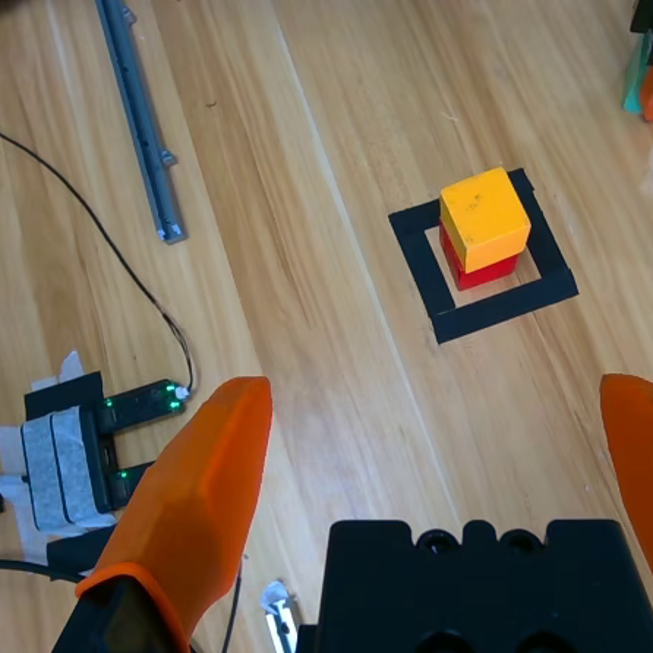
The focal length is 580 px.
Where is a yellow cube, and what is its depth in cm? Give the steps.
Position in the image: (485, 217)
Opposite edges: (468, 179), (502, 260)
Span in pixels = √((502 − 468)² + (260 − 179)²) = 88 px
Physical span ≈ 5.1 cm
Distance from the camera = focal length × physical span ÷ span in pixels = 580 × 5.1 ÷ 88 = 33.6 cm
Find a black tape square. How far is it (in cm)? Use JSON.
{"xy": [423, 268], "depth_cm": 40.2}
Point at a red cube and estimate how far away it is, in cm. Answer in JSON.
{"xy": [479, 268], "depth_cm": 35.5}
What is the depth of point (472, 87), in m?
0.429
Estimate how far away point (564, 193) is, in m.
0.407
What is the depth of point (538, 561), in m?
0.077
